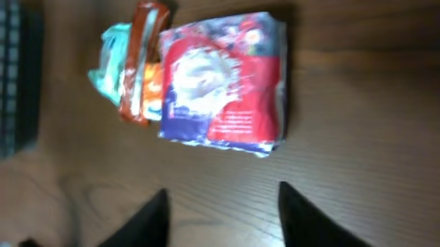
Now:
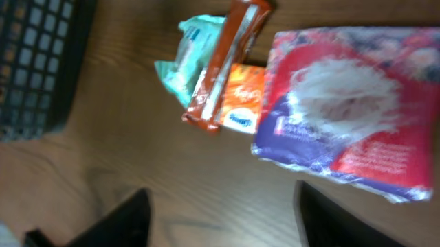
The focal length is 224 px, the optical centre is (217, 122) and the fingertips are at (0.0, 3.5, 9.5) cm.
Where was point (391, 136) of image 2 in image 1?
[238, 104]
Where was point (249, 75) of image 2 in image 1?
[156, 71]
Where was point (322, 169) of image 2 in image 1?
[204, 140]
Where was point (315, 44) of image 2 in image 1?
[185, 38]
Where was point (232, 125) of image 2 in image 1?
[150, 117]
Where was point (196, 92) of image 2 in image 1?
[121, 93]
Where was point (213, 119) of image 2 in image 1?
[140, 114]
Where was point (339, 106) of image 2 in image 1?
[198, 86]
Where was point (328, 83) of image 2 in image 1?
[190, 69]
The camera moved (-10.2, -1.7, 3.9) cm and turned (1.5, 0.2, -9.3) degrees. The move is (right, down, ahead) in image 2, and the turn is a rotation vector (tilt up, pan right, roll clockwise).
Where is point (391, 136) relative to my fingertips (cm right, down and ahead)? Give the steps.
In image 1: (238, 104)
Lens distortion: small
Corrected for the turn = (238, 104) rotated by (-1.5, -0.2, 9.3) degrees = (239, 113)
Disparity in x = 239 - 391 = -152 px
Pixels from centre = 239 - 217 = 22 px
Depth = (focal length * move right - pixels from centre * move ahead) / disparity = (224 * (-10.2) - 22 * 3.9) / (-152) = (-2284.8 - 85.8) / (-152) = -2370.6 / (-152) = 15.6 cm
Right of the camera: about 12.3 cm
Down from the camera: about 1.0 cm
From the fingertips = (right, down, depth) - fingertips = (12.3, 1.0, 15.6) - (0.0, 3.5, 9.5) = (12.3, -2.5, 6.1) cm
Between the fingers? no
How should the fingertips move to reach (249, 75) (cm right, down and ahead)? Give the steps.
In image 1: (156, 71)
Lens distortion: small
Corrected for the turn = (156, 71) rotated by (-1.5, -0.2, 9.3) degrees = (164, 68)
Disparity in x = 164 - 249 = -85 px
Pixels from centre = 164 - 217 = -53 px
Depth = (focal length * move right - pixels from centre * move ahead) / disparity = (224 * (-10.2) - (-53) * 3.9) / (-85) = (-2284.8 - (-206.7)) / (-85) = -2078.1 / (-85) = 24.4 cm
Right of the camera = (x - centre x) * depth / focal length = (249 - 217) * 24.4 / 224 = 3.5 cm
Down from the camera = (y - centre y) * depth / focal length = (75 - 122) * 24.4 / 224 = -5.1 cm
From the fingertips = (right, down, depth) - fingertips = (3.5, -5.1, 24.4) - (0.0, 3.5, 9.5) = (3.5, -8.6, 14.9) cm
Between the fingers? no
